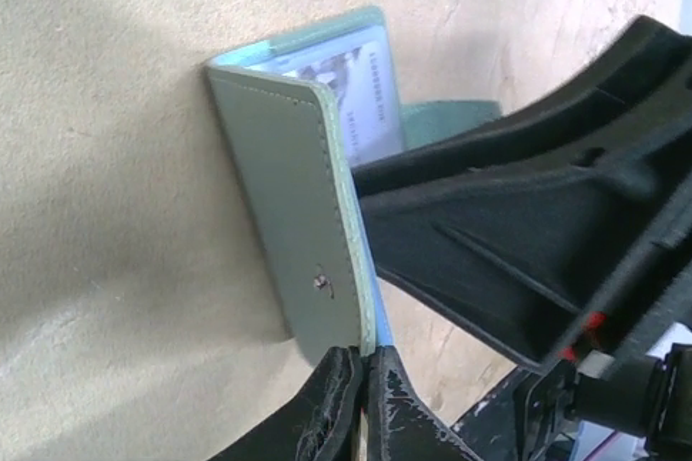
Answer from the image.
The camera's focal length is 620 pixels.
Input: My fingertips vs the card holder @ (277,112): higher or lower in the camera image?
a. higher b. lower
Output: b.
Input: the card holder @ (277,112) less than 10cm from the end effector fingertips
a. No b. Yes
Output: b.
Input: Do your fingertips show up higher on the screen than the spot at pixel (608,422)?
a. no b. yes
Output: b.
